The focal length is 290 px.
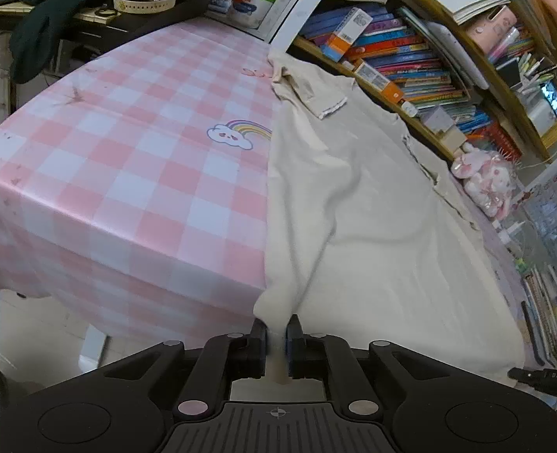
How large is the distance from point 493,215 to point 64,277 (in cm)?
97.4

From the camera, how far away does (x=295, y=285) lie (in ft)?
0.563

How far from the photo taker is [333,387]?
0.067 metres

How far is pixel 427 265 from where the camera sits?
11.49 inches

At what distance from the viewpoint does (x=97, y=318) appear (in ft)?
0.682

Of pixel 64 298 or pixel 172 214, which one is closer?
pixel 172 214

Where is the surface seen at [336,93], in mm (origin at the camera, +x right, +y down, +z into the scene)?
(105, -245, 489)

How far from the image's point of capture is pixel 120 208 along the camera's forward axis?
15.0 centimetres

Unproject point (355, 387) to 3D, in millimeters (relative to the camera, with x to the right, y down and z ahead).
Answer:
(20, 41, 65)

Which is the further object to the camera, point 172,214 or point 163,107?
point 163,107

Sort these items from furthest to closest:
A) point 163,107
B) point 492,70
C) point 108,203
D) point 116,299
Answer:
1. point 492,70
2. point 163,107
3. point 116,299
4. point 108,203

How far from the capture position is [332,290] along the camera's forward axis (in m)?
0.195

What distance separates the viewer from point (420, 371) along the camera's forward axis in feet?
0.236

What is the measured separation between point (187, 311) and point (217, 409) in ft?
0.438

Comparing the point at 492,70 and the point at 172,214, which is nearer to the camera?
the point at 172,214

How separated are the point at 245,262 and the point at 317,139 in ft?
0.639

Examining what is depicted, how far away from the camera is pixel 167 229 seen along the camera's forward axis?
0.522 feet

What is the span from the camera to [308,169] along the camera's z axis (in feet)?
0.889

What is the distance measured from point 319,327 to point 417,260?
6.70 inches

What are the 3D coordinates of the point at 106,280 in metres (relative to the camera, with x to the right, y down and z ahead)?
(-0.114, 0.033, 0.165)

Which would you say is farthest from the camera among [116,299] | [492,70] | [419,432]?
[492,70]

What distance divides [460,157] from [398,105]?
248mm

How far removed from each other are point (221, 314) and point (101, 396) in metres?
0.128
